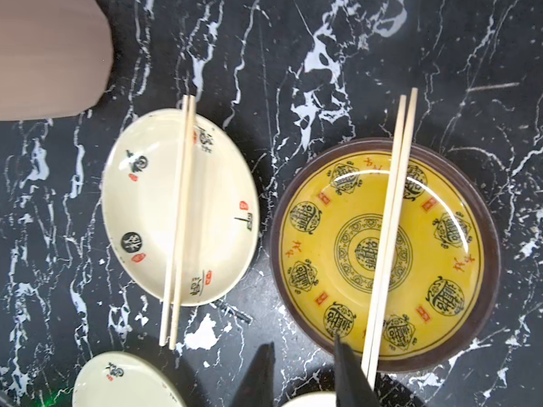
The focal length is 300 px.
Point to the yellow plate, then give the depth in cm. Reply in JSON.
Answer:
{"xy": [438, 288], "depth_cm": 19.5}

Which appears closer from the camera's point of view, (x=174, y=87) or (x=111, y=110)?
(x=174, y=87)

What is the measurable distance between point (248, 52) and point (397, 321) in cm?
21.4

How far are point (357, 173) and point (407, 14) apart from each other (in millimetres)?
101

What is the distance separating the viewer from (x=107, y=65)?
10.64 inches

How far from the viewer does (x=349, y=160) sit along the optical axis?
20.0cm

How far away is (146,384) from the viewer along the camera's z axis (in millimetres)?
322

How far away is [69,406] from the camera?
0.383m

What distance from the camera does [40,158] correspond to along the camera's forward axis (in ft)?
1.103

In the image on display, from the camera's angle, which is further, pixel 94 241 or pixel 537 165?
pixel 94 241

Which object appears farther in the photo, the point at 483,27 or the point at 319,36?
the point at 319,36

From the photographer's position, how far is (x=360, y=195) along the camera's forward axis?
0.205m

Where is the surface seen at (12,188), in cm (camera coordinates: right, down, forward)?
(-27.6, -1.6, 36.1)

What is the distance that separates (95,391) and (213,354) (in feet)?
0.496

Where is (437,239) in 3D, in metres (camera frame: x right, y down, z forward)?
(0.110, 0.022, 0.190)

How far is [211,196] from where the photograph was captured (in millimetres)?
254

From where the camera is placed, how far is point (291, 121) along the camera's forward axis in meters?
0.223

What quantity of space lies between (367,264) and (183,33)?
221 mm
